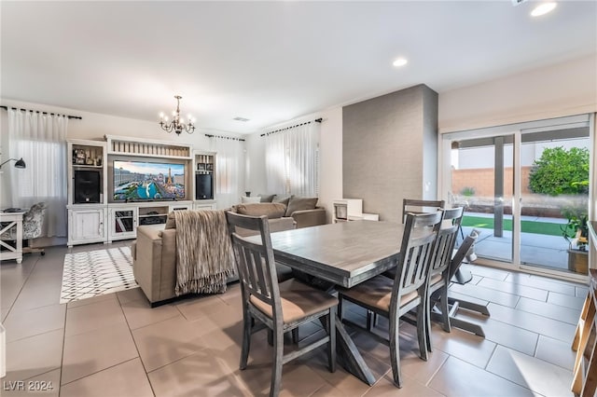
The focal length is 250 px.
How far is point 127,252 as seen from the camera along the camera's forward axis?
4348mm

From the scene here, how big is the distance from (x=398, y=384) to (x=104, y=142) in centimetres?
607

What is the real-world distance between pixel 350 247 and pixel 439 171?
310 centimetres

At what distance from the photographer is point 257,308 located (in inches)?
57.4

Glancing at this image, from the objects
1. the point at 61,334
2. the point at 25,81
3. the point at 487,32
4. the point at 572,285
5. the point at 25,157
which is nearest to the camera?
the point at 61,334

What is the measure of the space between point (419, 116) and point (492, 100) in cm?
96

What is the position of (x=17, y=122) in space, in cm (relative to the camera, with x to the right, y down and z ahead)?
(-486, -131, 439)

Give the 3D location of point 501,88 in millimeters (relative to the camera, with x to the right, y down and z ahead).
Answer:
(2760, -1504, 3459)

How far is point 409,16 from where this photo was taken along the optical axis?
224 cm

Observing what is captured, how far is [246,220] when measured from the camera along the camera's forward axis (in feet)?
4.22

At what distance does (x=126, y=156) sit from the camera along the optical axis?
5.45m

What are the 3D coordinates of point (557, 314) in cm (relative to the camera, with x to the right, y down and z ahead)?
(230, 103, 226)

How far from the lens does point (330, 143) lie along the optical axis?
5027 mm

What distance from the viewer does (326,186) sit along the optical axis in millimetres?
5160

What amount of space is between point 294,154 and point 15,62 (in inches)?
170

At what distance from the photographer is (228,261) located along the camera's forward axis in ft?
8.89

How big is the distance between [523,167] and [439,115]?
134 cm

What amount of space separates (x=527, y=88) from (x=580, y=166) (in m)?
1.16

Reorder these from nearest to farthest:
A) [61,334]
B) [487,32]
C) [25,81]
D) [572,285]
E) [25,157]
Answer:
[61,334] < [487,32] < [572,285] < [25,81] < [25,157]

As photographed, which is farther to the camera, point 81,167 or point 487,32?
point 81,167

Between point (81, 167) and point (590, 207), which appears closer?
point (590, 207)

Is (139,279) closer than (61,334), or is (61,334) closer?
(61,334)

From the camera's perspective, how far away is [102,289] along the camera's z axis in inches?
110
